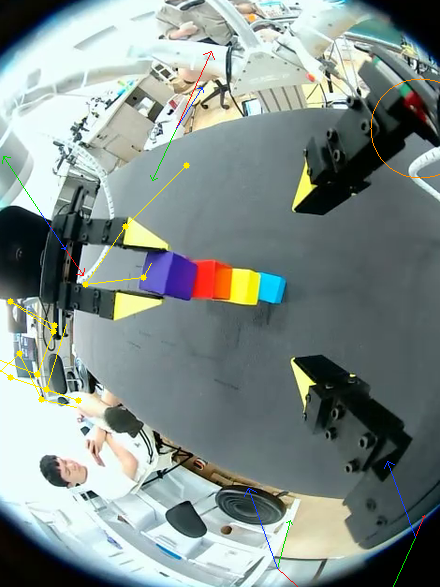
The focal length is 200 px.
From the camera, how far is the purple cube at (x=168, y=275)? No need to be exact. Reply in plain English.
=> It's about 14 cm away.
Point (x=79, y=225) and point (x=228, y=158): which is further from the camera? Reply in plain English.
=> I'd go with point (x=228, y=158).
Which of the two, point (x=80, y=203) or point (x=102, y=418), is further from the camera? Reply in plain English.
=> Probably point (x=102, y=418).
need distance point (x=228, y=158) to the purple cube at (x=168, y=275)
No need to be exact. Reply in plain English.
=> It's about 29 cm.
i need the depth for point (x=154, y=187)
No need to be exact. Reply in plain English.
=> It's 39 cm away.
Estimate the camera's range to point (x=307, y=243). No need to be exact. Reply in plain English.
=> Point (x=307, y=243) sits about 23 cm away.
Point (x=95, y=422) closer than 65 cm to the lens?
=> No
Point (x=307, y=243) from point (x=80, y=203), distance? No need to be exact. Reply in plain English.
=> About 26 cm apart.
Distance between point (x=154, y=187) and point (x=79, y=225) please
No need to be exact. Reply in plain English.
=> Around 32 cm.
